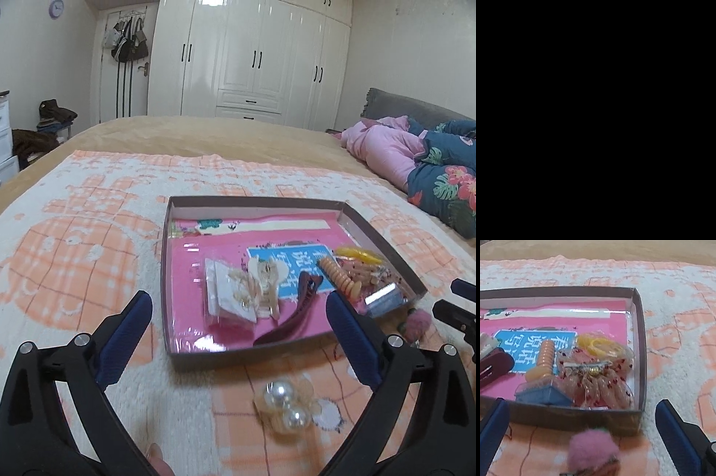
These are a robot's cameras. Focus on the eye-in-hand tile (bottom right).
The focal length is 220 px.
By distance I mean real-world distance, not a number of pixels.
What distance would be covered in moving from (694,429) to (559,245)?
862mm

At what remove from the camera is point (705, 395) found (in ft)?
0.662

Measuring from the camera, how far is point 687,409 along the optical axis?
7.52 inches

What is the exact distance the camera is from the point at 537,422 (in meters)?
0.181

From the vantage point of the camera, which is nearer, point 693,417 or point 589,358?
point 693,417

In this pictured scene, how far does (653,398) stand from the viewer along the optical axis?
20.8 cm

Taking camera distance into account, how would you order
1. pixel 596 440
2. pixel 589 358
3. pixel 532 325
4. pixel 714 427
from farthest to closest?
pixel 532 325
pixel 589 358
pixel 714 427
pixel 596 440

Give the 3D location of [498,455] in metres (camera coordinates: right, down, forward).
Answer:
(-0.084, 0.086, 0.163)

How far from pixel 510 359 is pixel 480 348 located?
5.3cm

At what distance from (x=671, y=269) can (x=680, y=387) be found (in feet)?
1.303

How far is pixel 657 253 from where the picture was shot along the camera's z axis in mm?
643

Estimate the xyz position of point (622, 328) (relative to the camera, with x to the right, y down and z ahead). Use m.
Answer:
(0.034, -0.040, 0.303)

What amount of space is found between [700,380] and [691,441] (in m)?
0.158

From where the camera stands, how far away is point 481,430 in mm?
78

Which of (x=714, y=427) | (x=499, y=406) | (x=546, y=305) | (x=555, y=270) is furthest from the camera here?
(x=555, y=270)

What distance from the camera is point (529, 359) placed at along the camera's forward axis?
256 millimetres

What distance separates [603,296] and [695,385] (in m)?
0.197

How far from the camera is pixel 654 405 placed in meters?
0.202

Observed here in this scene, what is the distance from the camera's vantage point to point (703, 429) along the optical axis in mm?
172

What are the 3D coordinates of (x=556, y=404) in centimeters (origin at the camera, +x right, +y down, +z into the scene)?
(-3.1, 3.6, 16.7)

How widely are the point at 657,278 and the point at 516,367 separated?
1.135ft

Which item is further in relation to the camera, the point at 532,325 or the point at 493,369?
the point at 532,325

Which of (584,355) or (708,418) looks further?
(584,355)
